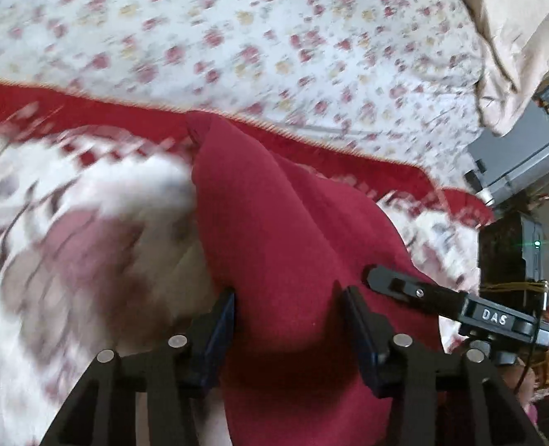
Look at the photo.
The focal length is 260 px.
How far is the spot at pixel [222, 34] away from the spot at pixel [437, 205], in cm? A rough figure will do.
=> Around 56 centimeters, point to point.
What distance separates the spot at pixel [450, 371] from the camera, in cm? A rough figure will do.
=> Close to 6 centimeters.
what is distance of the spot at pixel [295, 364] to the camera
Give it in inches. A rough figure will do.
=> Maybe 5 inches.
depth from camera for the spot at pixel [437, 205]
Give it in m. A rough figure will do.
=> Estimated at 0.51 meters.
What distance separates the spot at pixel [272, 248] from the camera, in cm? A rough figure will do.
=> Looks like 14 centimeters.
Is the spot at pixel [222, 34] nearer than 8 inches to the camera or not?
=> no
